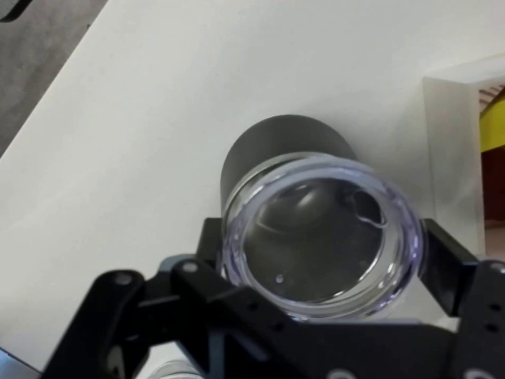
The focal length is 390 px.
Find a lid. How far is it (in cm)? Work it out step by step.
Pixel: (323, 238)
Endpoints: (247, 195), (407, 283)
Size in the image = √((407 - 247)² + (283 - 195)²) = 183 px
True size ≈ 7.8 cm
Depth = focal length × true size / size in the image = 390 × 7.8 / 183 = 16.6 cm
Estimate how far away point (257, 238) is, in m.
0.162
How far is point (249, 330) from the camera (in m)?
0.084
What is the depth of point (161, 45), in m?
0.259
